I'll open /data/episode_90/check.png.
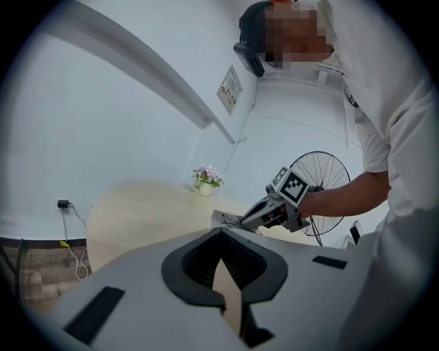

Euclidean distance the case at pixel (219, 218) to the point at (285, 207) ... 0.183 m
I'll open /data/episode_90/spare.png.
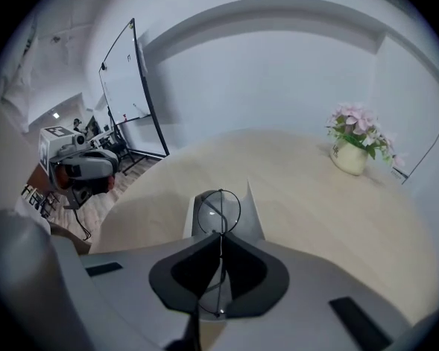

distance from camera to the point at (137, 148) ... 2.111 m
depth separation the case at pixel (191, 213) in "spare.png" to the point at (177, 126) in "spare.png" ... 1.049 m
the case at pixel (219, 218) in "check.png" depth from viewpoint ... 0.297 m
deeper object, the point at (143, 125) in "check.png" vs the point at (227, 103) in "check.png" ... the point at (227, 103) in "check.png"
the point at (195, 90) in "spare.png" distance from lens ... 0.856 m
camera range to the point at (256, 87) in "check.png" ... 1.682 m
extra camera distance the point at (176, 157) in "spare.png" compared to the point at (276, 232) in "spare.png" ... 0.203 m
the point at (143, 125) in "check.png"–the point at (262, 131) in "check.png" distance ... 1.670 m
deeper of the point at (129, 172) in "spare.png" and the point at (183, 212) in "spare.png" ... the point at (129, 172) in "spare.png"
